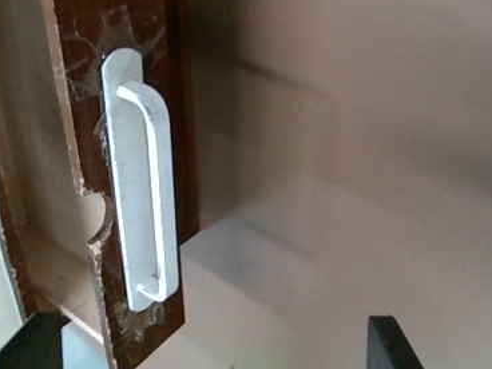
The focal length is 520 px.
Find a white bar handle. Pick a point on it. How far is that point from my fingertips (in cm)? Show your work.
Where the fingertips would meet: pixel (210, 296), depth ≈ 16.3 cm
White bar handle: pixel (145, 195), depth ≈ 35.6 cm
Forward = object depth - fingertip depth = 35.6 - 16.3 = 19.3 cm
Right of the fingertips ≈ -5.9 cm
Down from the fingertips ≈ -0.8 cm
Distance = sqrt(forward^2 + right^2 + down^2) = sqrt(19.3^2 + (-5.9)^2 + (-0.8)^2) = 20.2 cm
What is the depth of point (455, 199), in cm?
37.3
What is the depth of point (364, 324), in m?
0.486
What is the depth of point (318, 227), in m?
0.475
